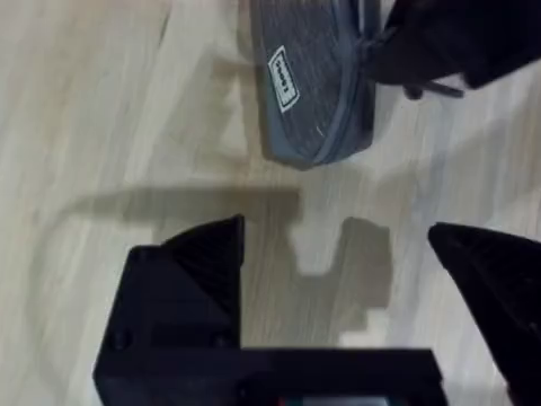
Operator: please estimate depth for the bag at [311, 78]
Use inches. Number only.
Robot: 10.6
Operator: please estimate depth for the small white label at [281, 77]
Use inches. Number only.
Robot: 11.8
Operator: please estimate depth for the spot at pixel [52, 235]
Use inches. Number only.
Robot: 11.7
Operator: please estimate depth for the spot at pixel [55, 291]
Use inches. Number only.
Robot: 11.5
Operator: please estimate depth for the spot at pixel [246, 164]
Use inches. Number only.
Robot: 12.9
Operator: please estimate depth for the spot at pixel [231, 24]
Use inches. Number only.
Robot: 13.4
